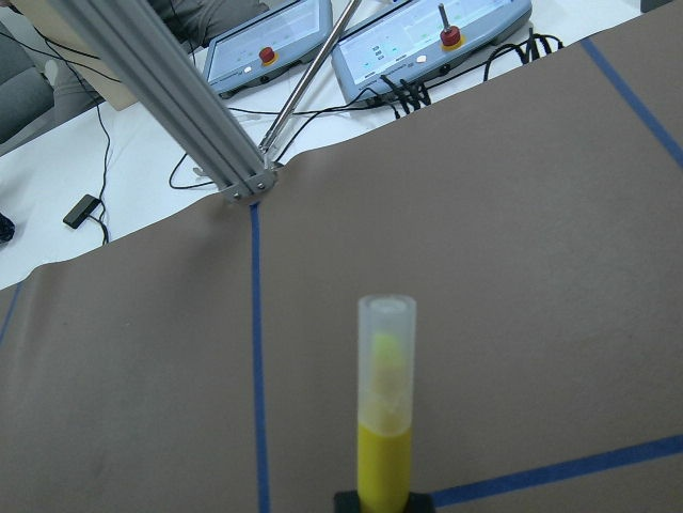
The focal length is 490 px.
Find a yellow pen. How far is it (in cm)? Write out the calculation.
Position in the image: (385, 315)
Opposite edges: (359, 403), (411, 404)
Apparent span = √((411 - 359)² + (404 - 403)²) = 52 px
Real span ≈ 1.5 cm
Distance = focal length · real span / apparent span = 490 · 1.5 / 52 = 14.1 cm
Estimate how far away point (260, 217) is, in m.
0.572
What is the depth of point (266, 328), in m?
0.477
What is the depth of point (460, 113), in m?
0.531
